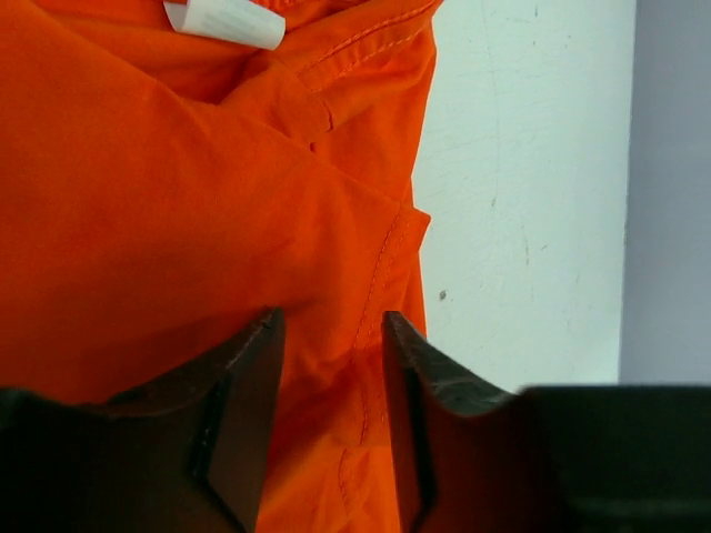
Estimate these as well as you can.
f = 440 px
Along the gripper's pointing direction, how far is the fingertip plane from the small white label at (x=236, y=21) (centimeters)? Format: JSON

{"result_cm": 4.6}

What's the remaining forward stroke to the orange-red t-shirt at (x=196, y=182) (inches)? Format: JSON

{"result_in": 0.4}

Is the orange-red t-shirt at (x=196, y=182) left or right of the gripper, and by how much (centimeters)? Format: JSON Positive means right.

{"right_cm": -3.6}

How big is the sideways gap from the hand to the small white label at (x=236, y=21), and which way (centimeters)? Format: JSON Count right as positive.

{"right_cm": -2.5}

